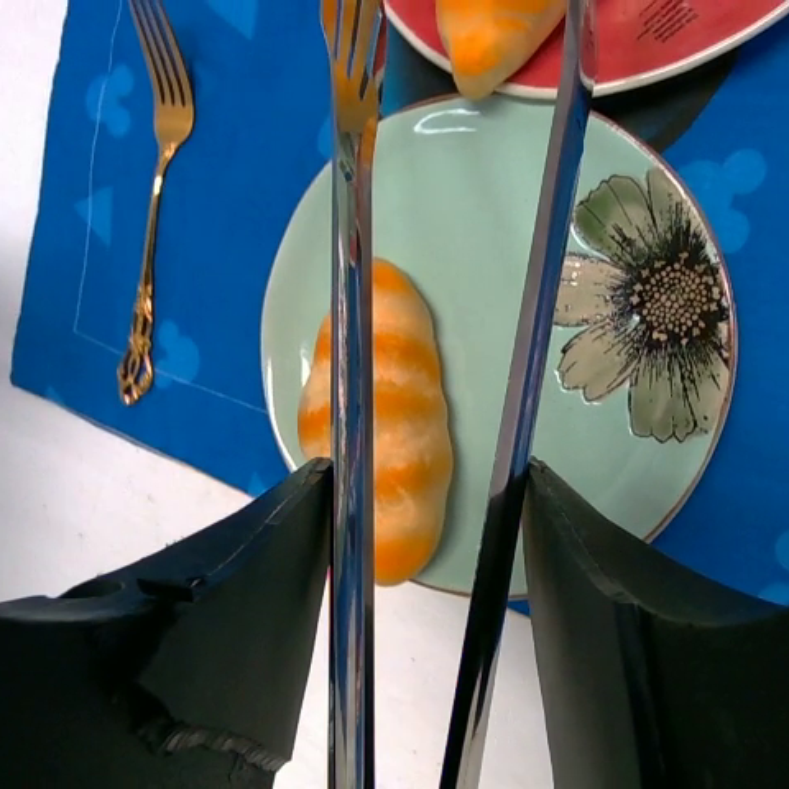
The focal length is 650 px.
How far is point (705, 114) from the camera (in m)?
0.230
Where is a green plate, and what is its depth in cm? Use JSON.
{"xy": [643, 344], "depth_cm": 23.9}
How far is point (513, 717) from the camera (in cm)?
27.9
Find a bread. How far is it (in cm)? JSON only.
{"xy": [413, 442], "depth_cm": 24.5}
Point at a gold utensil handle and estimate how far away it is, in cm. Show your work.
Location: (135, 370)
Endpoints: (133, 405), (150, 195)
Span in pixels = sqrt((150 - 133)^2 + (405 - 195)^2) = 211 px
True span: about 11.3 cm
Distance from the camera = focal length * true span / span in pixels = 650 * 11.3 / 211 = 34.8 cm
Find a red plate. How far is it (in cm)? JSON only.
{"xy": [655, 40], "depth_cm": 21.9}
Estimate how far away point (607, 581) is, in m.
0.080
